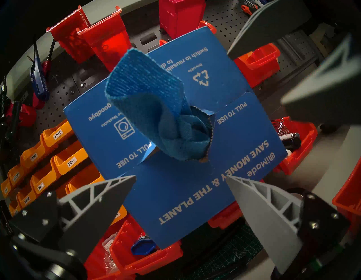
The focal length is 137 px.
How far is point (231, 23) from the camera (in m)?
0.426
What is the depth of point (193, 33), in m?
0.138
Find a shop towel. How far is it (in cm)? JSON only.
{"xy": [154, 109], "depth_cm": 9.1}
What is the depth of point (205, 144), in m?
0.134
